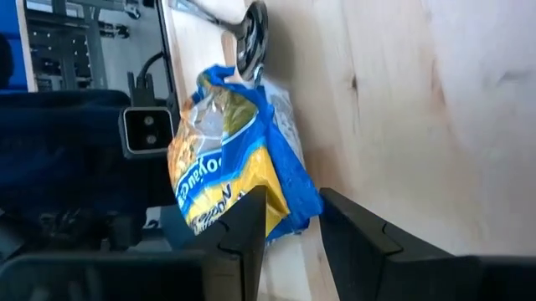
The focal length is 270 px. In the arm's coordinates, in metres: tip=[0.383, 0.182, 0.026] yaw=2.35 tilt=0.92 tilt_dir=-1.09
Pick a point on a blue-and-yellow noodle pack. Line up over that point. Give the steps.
Blue-and-yellow noodle pack: at (231, 155)
Where the gripper would land: (294, 198)
Offset right in the picture ~ -0.028 m
Offset up in the picture ~ 0.015 m
Picture right, in the arm's axes = (cos(yaw), sin(yaw)) = (cos(2.35), sin(2.35)) = (-0.703, 0.711)
Picture up, in the arm's axes = (-sin(yaw), cos(yaw)) = (-0.711, -0.703)
Move = offset right * picture right + offset up * picture up = -0.028 * (-0.703, 0.711) + 0.015 * (-0.711, -0.703) = (0.009, -0.030) m
Goal = tip + move = (0.383, 0.182) + (0.009, -0.030) = (0.392, 0.152) m
Length of the move = sqrt(0.009**2 + (-0.030)**2) = 0.031 m
Already lined up (within 0.02 m)? 0.031 >= 0.02, so no
